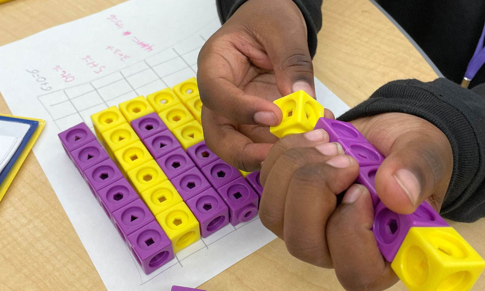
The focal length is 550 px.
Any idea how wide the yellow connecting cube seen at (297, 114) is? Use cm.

The yellow connecting cube seen at (297, 114) has a width of 1.8 cm.

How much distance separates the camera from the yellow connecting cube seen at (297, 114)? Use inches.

Along the camera's viewing axis, the yellow connecting cube seen at (297, 114) is 8.8 in out.

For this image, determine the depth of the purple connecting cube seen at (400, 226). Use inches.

The distance between the lens and the purple connecting cube seen at (400, 226) is 7.3 in.

